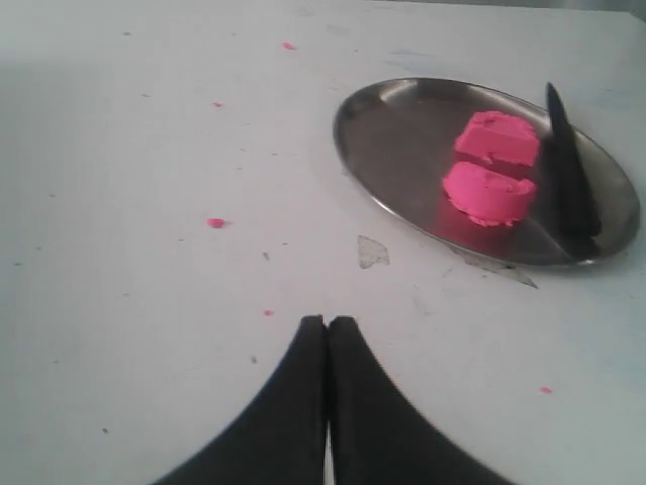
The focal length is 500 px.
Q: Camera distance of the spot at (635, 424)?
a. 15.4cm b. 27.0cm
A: b
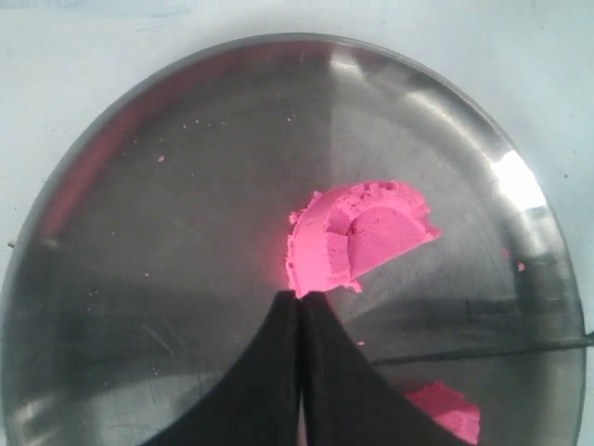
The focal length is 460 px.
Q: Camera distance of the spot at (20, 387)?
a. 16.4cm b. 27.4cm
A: a
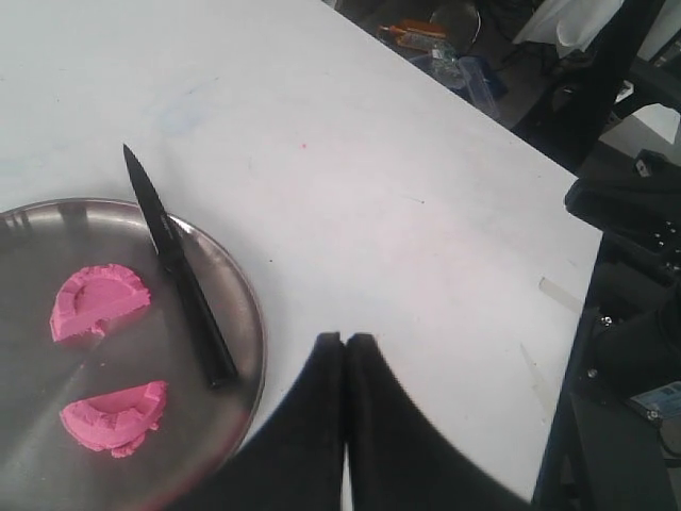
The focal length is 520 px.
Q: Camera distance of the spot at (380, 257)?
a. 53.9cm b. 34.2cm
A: a
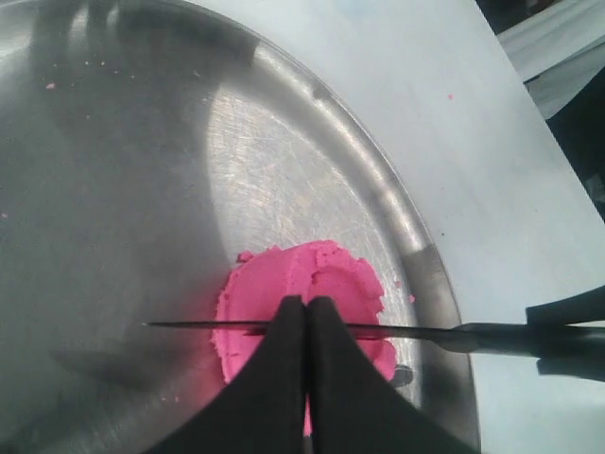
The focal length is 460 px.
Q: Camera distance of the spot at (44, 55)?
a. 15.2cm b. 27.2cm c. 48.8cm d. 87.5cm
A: a
